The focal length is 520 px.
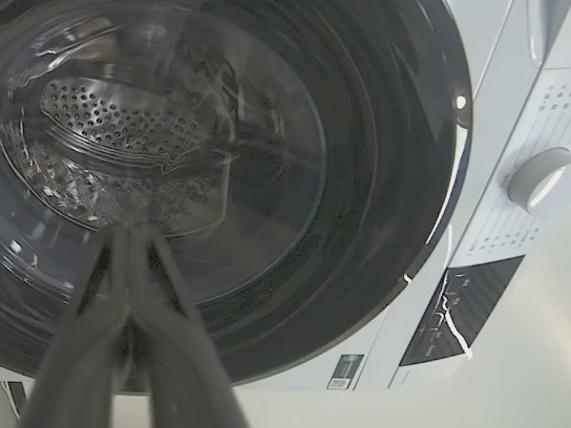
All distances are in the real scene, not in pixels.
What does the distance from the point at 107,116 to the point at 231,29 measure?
0.125 metres

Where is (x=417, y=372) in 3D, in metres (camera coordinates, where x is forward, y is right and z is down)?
(0.654, 0.140, 0.177)

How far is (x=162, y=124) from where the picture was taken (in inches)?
16.04

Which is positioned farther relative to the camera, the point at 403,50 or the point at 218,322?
the point at 218,322

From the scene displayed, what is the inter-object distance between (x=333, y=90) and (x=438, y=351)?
1.214 ft

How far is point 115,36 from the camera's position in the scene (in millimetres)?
339

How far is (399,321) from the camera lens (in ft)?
1.890

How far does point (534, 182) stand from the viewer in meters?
0.451

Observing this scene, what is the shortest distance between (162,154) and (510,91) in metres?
0.260

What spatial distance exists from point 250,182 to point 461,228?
7.16 inches

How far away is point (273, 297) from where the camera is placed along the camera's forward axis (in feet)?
1.605

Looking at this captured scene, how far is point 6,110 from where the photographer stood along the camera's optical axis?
352 millimetres

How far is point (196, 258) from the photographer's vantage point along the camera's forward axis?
491mm

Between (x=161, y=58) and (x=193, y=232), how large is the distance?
0.588 feet

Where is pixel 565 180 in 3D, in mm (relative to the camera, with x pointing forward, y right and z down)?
(453, 204, -27)

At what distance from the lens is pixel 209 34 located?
1.139 feet

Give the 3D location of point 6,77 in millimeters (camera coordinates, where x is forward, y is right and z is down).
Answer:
(331, -200, -99)

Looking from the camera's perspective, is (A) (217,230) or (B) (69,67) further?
(A) (217,230)

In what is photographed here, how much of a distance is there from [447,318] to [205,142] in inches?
12.49

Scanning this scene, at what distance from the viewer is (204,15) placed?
0.333 m
